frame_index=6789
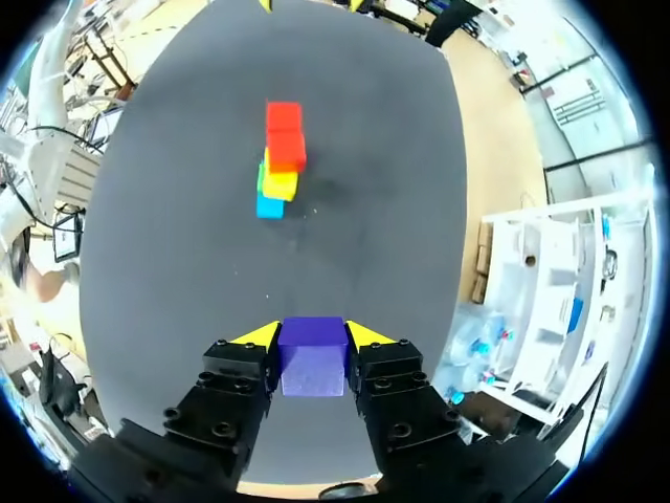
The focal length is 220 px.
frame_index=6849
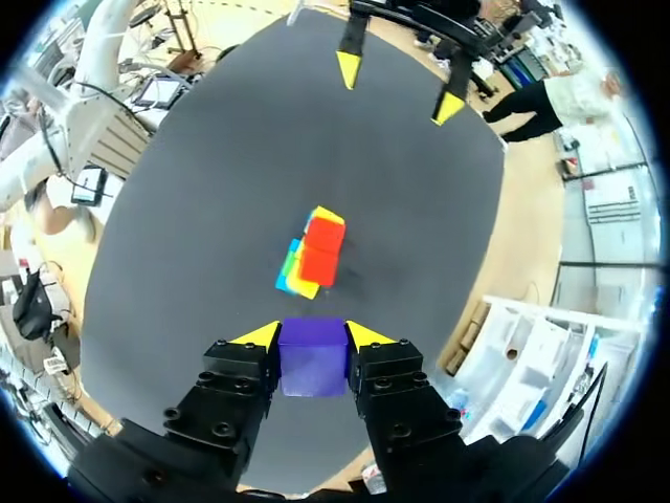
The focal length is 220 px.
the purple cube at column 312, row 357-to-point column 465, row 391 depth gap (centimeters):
77
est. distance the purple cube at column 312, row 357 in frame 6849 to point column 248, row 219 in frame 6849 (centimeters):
26
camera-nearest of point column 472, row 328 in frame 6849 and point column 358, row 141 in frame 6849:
point column 358, row 141 in frame 6849
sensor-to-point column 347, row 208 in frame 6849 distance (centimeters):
33
